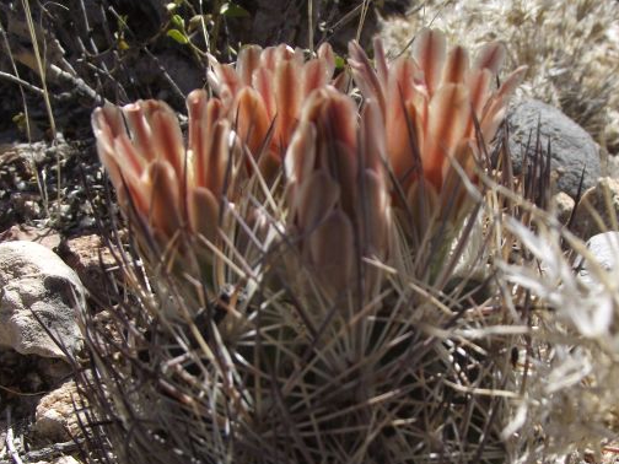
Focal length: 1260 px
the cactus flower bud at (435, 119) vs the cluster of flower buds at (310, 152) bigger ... the cluster of flower buds
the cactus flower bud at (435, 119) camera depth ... 221 millimetres
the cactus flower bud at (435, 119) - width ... 21 millimetres
